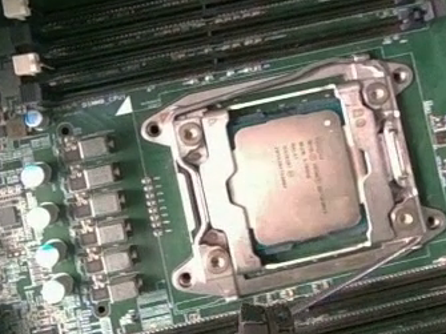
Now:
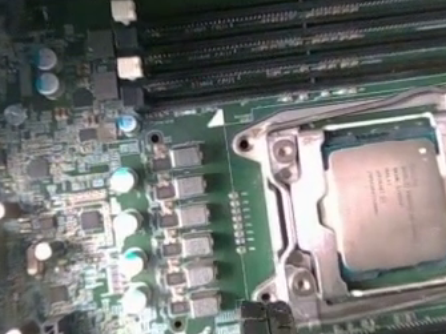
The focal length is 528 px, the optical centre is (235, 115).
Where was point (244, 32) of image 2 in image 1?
[146, 18]
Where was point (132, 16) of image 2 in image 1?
[25, 12]
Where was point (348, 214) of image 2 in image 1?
[257, 191]
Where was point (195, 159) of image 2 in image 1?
[103, 148]
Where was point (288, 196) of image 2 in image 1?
[197, 177]
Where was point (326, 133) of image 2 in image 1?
[231, 113]
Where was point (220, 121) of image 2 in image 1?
[128, 109]
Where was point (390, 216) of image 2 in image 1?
[299, 189]
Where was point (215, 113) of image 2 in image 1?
[122, 101]
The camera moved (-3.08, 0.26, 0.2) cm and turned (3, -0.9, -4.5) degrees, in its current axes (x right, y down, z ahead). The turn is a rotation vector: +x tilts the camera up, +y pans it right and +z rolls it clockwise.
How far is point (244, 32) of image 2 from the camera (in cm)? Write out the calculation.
Match in image 1: (146, 18)
Lens distortion: small
Without the rotation = (146, 18) rotated by (-3, 0.9, 4.5) degrees = (162, 40)
Parallax in x = 162 - 244 = -82 px
Pixels from centre = 162 - 235 = -73 px
Depth = (focal length * move right - pixels from centre * move ahead) / parallax = (528 * (-3.08) - (-73) * 0.2) / (-82) = (-1626.24 - (-14.6)) / (-82) = -1611.64 / (-82) = 19.7 cm
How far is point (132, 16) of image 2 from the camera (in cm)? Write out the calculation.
Match in image 1: (25, 12)
Lens distortion: small
Without the rotation = (25, 12) rotated by (-3, 0.9, 4.5) degrees = (44, 25)
Parallax in x = 44 - 132 = -88 px
Pixels from centre = 44 - 235 = -191 px
Depth = (focal length * move right - pixels from centre * move ahead) / parallax = (528 * (-3.08) - (-191) * 0.2) / (-88) = (-1626.24 - (-38.2)) / (-88) = -1588.04 / (-88) = 18.0 cm
